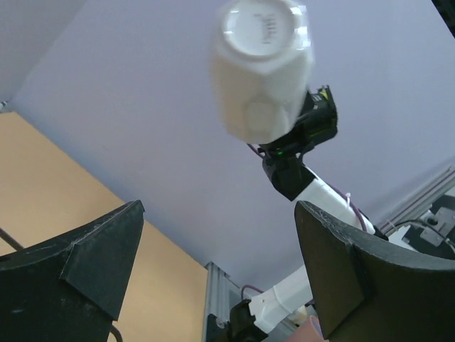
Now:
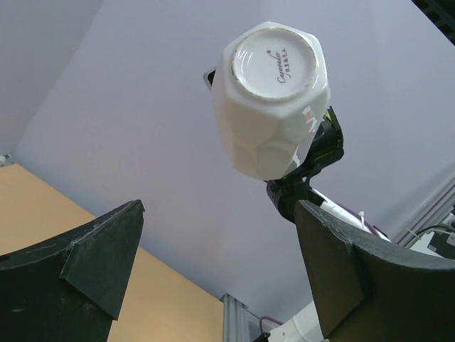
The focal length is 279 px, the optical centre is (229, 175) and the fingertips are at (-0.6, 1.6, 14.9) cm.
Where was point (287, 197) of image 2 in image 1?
[281, 170]
